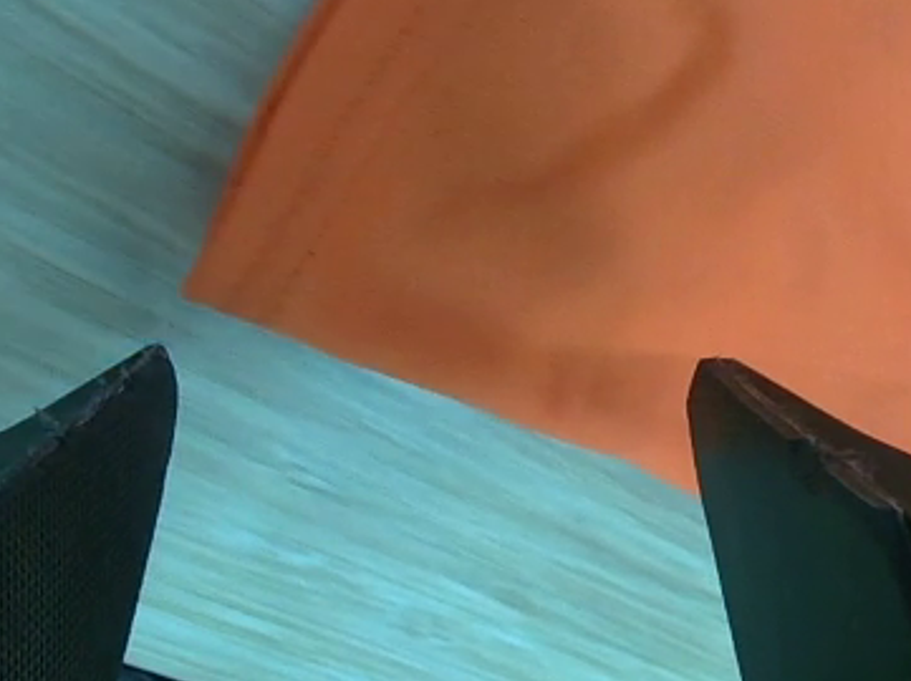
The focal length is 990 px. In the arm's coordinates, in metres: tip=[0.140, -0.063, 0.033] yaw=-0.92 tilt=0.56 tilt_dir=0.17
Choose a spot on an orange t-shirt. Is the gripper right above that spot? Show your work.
Orange t-shirt: at (793, 16)
Where the gripper would land: (403, 321)
Gap right in the picture ≈ 0.069 m
Gap up in the picture ≈ 0.049 m
Picture right, in the arm's axes = (cos(yaw), sin(yaw)) = (cos(-0.92), sin(-0.92)) = (0.606, -0.796)
Picture up, in the arm's axes = (-sin(yaw), cos(yaw)) = (0.796, 0.606)
Move = gap right × picture right + gap up × picture up = 0.069 × (0.606, -0.796) + 0.049 × (0.796, 0.606) = (0.081, -0.025) m
Goal = tip + move = (0.140, -0.063) + (0.081, -0.025) = (0.221, -0.088) m
Length of the move = √(0.081² + (-0.025)²) = 0.085 m
Lined up (within 0.02 m)? 0.085 ≥ 0.02, so no
